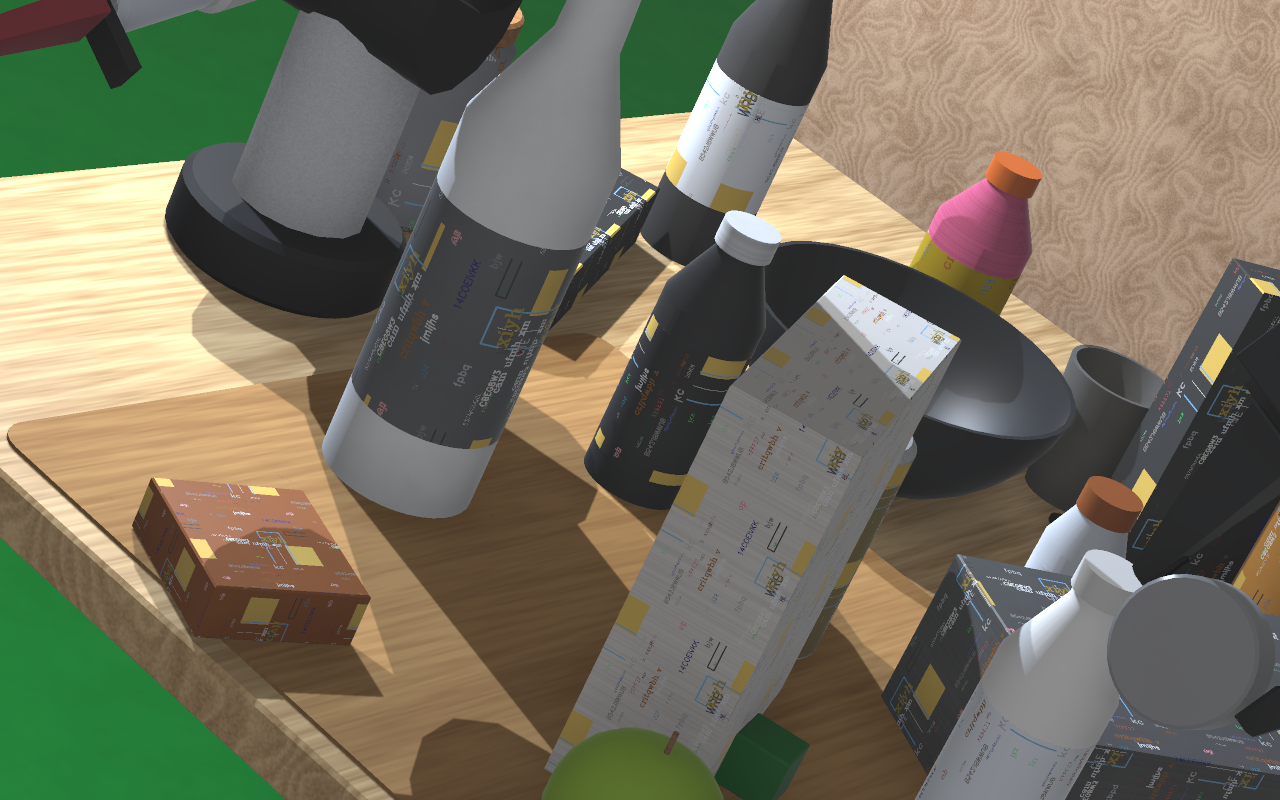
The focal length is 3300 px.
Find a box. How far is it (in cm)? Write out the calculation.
Location: (250, 563)
Edge pixels: (149, 555), (354, 572)
Size in the image = √((354 − 149)² + (572 − 555)²) = 206 px
Real size ≈ 8.7 cm
Distance = focal length × real size ÷ size in the image = 3300 × 8.7 ÷ 206 = 139.4 cm
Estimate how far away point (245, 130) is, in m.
3.717
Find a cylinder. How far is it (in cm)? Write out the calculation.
Location: (1190, 652)
Edge pixels: (1191, 575), (1191, 729)
Size in the image = 729 − 575 = 154 px
Real size ≈ 5.2 cm
Distance = focal length × real size ÷ size in the image = 3300 × 5.2 ÷ 154 = 111.4 cm
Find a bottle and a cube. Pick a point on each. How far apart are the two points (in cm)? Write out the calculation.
Bottle: pixel (1040, 697), depth ≈ 136.5 cm
Cube: pixel (761, 760), depth ≈ 143.8 cm
Difference across the image ≈ 11.8 cm
Depth difference = 143.8 − 136.5 = 7.3 cm
Straight-line distance = √(difference across the image² + depth difference²) = √(11.8² + 7.3²) = 13.9 cm
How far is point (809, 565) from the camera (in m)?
1.343
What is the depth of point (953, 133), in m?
2.128
